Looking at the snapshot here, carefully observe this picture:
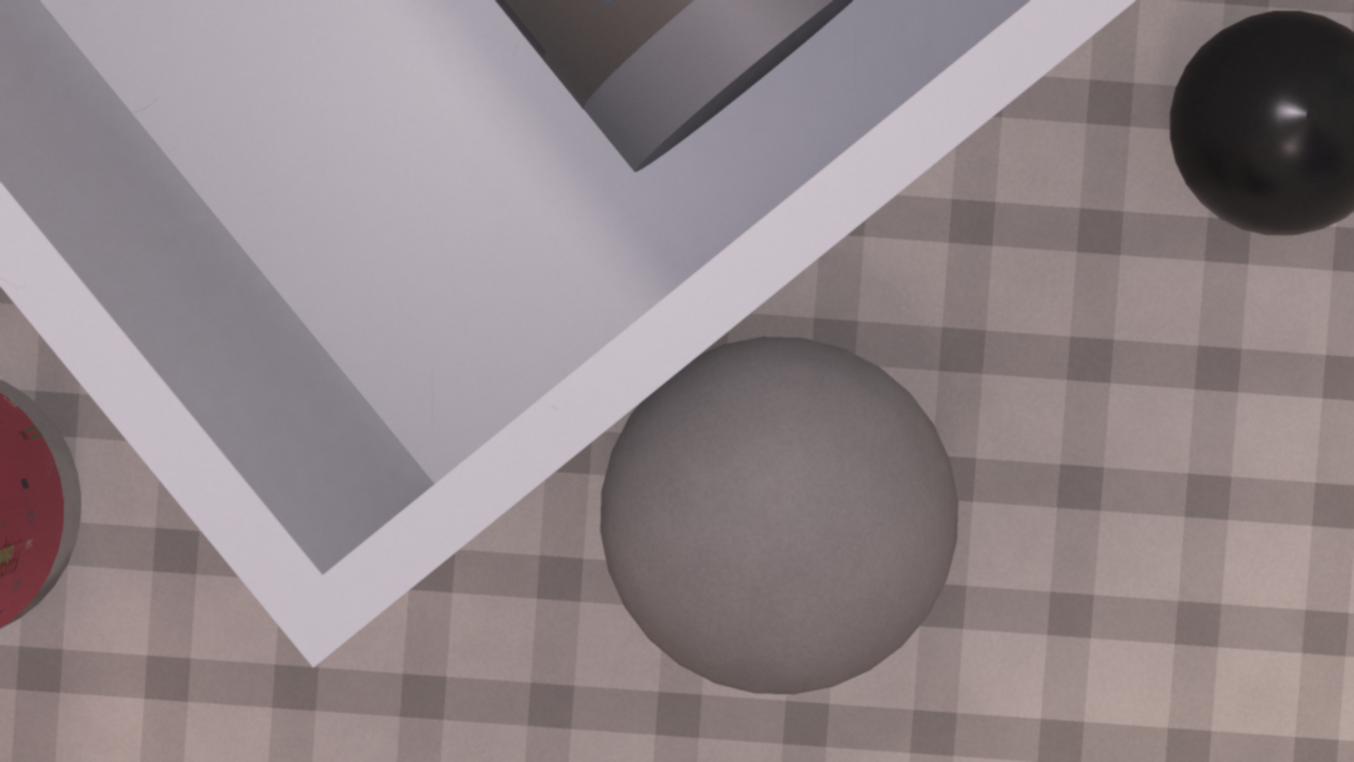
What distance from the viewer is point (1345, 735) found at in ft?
1.660

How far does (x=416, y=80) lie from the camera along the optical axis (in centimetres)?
49.8

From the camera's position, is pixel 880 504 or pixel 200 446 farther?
pixel 880 504

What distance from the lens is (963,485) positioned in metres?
0.504

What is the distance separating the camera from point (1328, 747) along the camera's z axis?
1.660 ft

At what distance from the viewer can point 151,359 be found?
336 mm

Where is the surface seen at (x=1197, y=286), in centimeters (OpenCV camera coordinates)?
(10.4, -1.9, 50.3)

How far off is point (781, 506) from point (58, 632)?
0.523 feet

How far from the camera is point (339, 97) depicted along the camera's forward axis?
498mm

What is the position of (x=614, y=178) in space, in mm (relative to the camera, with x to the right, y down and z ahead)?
(-12, -40, 499)

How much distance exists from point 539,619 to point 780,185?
99 millimetres

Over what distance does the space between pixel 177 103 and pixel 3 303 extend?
53 millimetres

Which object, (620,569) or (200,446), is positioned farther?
(620,569)

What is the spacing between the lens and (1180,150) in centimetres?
47.7

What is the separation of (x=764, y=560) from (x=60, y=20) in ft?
0.593

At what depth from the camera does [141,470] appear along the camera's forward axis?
503 millimetres

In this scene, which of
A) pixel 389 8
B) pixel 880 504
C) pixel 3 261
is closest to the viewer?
pixel 3 261
